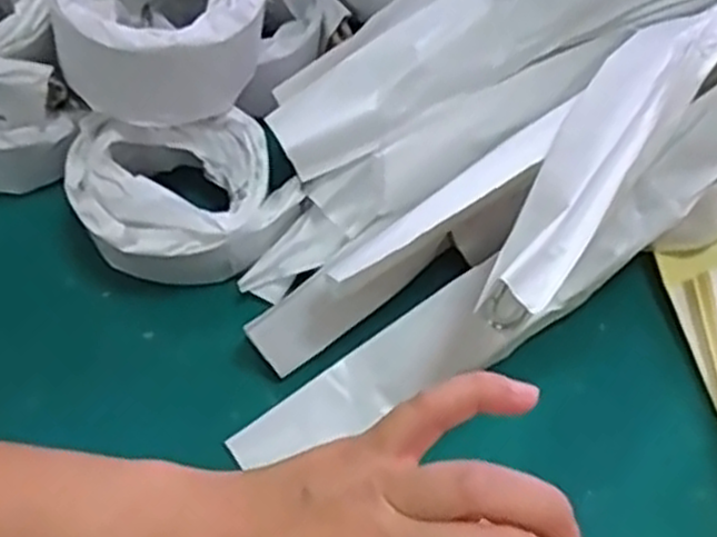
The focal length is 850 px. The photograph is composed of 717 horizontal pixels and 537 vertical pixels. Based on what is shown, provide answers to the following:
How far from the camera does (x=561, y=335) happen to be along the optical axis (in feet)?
1.417

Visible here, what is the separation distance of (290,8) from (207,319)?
17.8 centimetres

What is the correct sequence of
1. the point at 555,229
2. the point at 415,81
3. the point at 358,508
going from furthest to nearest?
the point at 415,81
the point at 555,229
the point at 358,508

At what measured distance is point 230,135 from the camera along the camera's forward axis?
43.8 cm

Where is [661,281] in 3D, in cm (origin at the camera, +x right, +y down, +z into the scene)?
(15.8, 0.7, 43.7)

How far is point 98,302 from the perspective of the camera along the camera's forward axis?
1.473 feet

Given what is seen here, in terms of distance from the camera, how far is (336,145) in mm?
401

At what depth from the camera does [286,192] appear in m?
0.426

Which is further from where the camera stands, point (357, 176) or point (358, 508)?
point (357, 176)

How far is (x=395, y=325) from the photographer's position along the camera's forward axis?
410mm

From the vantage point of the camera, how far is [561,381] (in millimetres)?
420

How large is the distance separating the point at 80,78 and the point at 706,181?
0.307 metres

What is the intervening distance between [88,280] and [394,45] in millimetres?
198

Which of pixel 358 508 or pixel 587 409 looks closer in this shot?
pixel 358 508

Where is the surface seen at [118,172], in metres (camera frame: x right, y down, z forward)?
(-0.115, -0.046, 0.416)

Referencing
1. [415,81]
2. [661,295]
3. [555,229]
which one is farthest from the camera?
[661,295]

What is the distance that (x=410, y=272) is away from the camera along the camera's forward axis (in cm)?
42.5

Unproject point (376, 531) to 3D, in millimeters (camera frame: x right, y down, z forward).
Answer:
(5, 79, 252)

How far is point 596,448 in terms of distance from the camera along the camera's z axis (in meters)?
0.405

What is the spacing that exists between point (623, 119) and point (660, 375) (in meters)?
0.140

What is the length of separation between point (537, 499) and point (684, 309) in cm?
22.1

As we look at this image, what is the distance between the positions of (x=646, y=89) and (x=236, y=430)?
0.241 metres

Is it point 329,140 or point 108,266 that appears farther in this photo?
point 108,266
